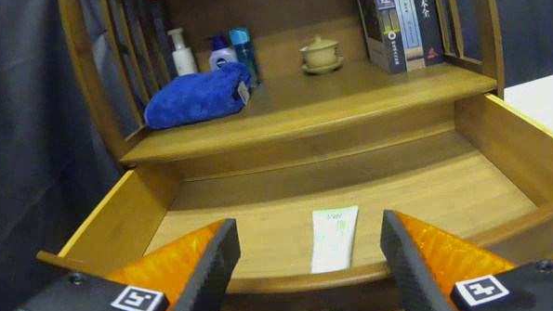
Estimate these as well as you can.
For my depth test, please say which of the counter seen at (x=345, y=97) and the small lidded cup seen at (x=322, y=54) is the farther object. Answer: The small lidded cup
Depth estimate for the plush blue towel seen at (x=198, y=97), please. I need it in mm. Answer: Around 506 millimetres
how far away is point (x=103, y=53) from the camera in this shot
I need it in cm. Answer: Around 109.5 centimetres
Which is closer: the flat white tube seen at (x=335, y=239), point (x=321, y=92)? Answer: The flat white tube seen at (x=335, y=239)
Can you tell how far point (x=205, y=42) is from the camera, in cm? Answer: Around 71.5 centimetres
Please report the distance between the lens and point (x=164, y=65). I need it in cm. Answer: Around 64.4 centimetres
